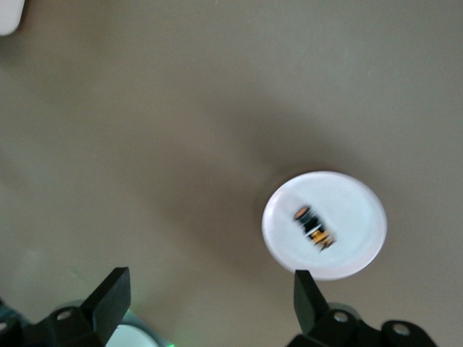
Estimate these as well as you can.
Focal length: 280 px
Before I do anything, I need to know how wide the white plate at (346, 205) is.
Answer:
7.4 inches or so.
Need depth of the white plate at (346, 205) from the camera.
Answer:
I'd estimate 17.1 inches.
